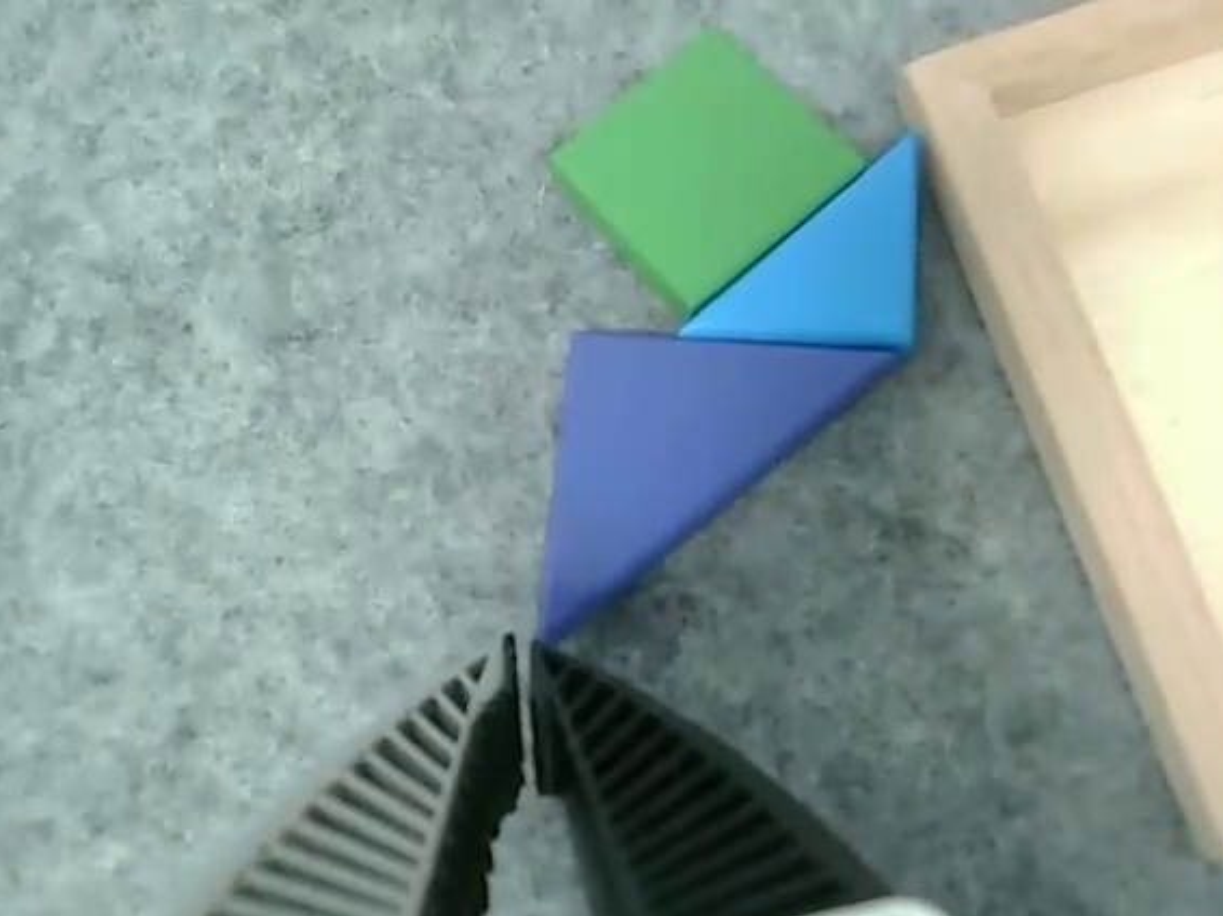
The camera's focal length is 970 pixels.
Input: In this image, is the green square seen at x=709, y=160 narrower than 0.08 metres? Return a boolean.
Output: True
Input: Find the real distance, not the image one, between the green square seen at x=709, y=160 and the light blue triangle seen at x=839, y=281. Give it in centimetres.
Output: 2.8 centimetres or so.
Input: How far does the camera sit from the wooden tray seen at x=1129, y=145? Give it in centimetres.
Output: It's about 14.8 centimetres away.
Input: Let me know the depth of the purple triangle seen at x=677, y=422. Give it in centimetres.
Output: Maybe 14.0 centimetres.
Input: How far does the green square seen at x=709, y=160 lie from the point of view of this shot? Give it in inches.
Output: The depth is 5.9 inches.
